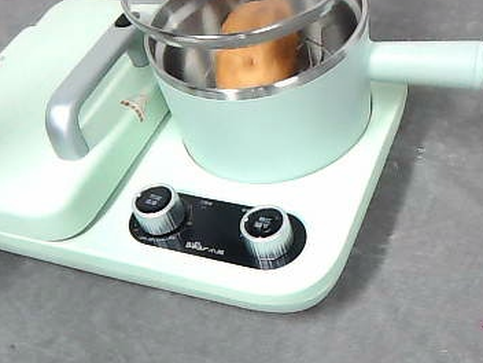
To list the knob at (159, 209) after the orange-brown potato when naming things across the image from one edge to the other, which edge, right or left, do you begin at?
Right
If you index the photo as a matrix with rows counted from the top, does the orange-brown potato sit in a later row than the knob?
No
As a shutter curtain closes across the frame starting from the right, which is hidden last, the orange-brown potato or the knob?
The knob
Reading the image from its top edge downward, does the orange-brown potato come after the knob?
No
